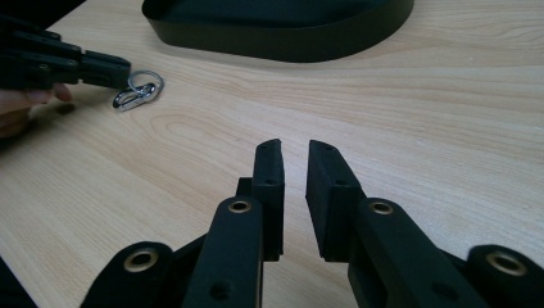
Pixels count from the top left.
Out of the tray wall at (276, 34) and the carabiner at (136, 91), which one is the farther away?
The carabiner
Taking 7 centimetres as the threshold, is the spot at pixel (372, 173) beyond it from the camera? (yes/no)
Yes
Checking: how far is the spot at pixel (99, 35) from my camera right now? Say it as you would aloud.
Thirty-nine centimetres
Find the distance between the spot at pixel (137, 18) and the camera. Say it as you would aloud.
Thirty-eight centimetres
